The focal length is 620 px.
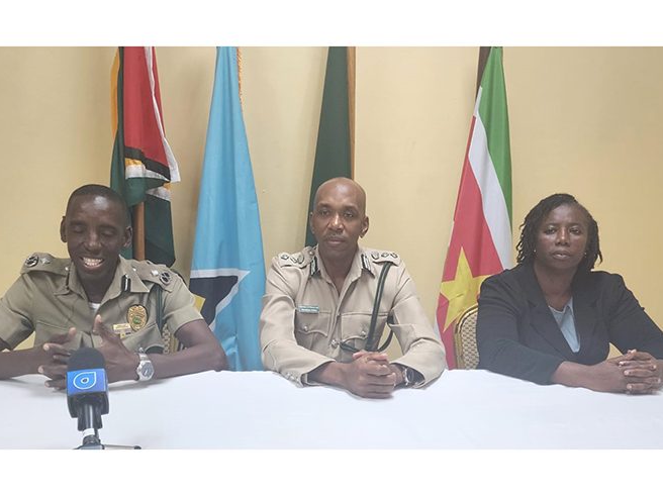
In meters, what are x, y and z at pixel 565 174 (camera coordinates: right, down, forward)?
(1.10, -0.35, 2.93)

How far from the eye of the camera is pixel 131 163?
2.49 meters

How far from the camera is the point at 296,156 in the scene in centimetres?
293

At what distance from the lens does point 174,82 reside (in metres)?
2.90

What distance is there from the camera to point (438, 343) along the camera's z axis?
1.73m

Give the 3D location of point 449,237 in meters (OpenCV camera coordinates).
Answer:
(0.57, -0.05, 2.99)

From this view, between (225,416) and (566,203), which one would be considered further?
(566,203)

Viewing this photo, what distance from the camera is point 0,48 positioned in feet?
8.66

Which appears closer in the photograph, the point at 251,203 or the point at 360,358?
the point at 360,358

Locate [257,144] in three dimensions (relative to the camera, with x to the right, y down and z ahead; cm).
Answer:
(-35, -49, 291)

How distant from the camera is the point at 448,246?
9.48 ft

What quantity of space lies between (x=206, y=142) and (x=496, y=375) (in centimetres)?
167

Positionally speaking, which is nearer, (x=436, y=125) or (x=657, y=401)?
(x=657, y=401)

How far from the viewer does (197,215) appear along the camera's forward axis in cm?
276

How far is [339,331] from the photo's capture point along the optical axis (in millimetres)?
1987

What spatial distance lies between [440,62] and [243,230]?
1.24 metres

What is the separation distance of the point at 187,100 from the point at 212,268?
84 centimetres

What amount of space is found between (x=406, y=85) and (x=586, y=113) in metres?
0.86

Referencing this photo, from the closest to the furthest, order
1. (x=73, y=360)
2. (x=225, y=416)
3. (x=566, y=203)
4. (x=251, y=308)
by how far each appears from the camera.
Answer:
1. (x=73, y=360)
2. (x=225, y=416)
3. (x=566, y=203)
4. (x=251, y=308)

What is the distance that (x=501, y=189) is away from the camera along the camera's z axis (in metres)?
2.73

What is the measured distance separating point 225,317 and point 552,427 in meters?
1.65

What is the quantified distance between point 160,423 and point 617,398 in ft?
3.50

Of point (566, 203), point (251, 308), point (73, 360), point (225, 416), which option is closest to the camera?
point (73, 360)
